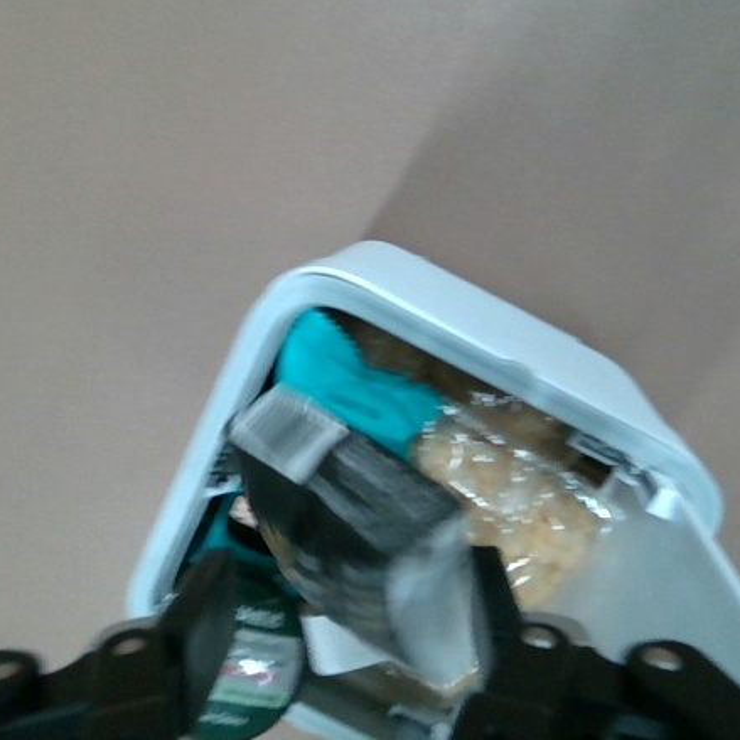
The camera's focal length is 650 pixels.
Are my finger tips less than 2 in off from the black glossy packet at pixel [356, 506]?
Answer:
yep
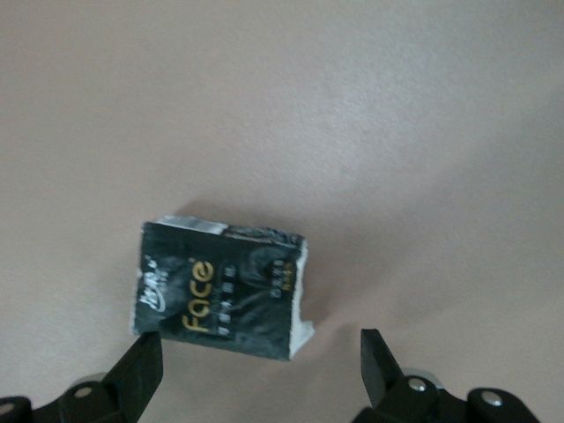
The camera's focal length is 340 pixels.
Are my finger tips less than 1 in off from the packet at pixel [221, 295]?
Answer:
nope
